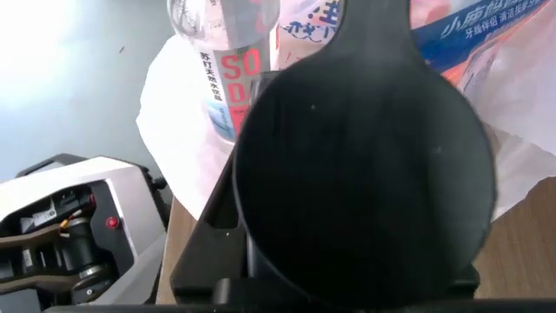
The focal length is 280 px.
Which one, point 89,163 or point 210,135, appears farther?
point 89,163

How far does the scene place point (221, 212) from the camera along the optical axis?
89mm

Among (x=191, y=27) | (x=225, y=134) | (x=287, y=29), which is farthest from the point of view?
(x=287, y=29)

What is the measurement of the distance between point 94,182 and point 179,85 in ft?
2.538

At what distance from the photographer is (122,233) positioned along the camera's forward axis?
0.781 m

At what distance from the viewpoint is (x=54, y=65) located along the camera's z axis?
123.5 centimetres

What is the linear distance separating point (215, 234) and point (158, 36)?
1.366m

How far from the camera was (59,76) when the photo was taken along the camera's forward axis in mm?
1210

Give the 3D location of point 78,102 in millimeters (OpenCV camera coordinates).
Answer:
(-809, -219, 1158)

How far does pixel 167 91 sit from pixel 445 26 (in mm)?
181

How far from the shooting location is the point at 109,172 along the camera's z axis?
0.812 m

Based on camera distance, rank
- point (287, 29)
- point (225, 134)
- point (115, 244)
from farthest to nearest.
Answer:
point (115, 244) → point (287, 29) → point (225, 134)

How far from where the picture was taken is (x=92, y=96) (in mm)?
1163

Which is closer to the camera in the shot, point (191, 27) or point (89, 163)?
point (191, 27)

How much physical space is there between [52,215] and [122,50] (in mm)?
763

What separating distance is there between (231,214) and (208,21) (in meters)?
0.094

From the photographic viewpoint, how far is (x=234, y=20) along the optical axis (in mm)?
134

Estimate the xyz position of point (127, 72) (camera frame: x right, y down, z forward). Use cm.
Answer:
(-62.6, -34.8, 118.9)

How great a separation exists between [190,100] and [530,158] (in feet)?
0.951

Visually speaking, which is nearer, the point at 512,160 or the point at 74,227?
the point at 512,160

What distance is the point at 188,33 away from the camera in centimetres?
13.9

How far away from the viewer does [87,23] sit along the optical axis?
1.304 metres

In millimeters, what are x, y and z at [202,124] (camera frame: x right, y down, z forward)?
(-60, -25, 231)
